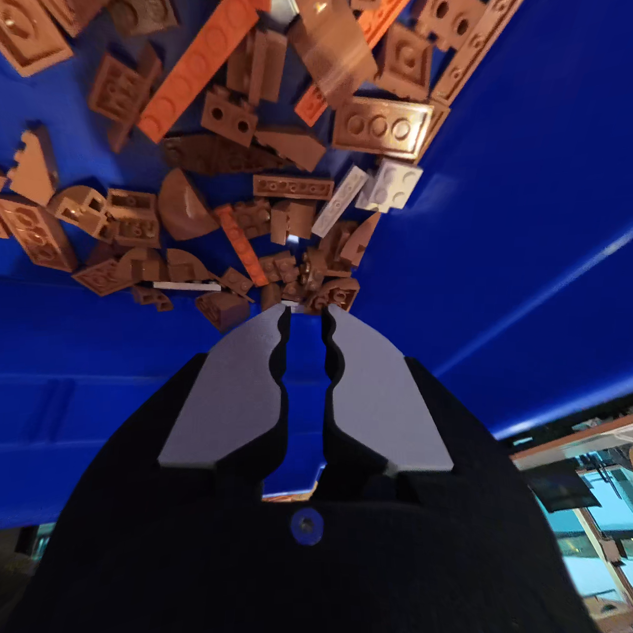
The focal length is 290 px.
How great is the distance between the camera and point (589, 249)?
0.224ft

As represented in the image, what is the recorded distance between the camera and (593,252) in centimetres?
6.8

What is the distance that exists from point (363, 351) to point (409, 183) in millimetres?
67

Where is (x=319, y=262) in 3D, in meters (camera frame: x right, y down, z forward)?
(0.001, -0.026, 0.139)

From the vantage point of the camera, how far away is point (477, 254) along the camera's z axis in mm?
93

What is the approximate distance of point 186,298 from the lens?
0.157 m

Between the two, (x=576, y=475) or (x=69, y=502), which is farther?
(x=576, y=475)

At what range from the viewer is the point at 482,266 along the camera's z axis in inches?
3.60

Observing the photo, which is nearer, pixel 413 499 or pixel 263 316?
pixel 413 499

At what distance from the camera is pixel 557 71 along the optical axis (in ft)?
0.249

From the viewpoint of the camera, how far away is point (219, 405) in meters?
0.075

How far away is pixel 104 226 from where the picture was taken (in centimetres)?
11.4

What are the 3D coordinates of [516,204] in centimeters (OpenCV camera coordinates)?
(5.5, -3.1, 8.3)

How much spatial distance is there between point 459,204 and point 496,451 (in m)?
0.077

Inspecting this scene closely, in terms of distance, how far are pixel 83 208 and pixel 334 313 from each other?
10.3cm

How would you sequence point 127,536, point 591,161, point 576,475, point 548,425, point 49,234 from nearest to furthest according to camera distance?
point 127,536 < point 591,161 < point 49,234 < point 548,425 < point 576,475

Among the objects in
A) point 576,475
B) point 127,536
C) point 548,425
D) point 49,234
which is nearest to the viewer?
point 127,536

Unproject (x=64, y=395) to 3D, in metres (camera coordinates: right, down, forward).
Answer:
(-0.105, 0.033, 0.115)

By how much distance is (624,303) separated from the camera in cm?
6.3

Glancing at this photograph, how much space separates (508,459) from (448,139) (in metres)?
0.103

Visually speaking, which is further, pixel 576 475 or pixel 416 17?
pixel 576 475

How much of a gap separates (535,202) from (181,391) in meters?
0.109
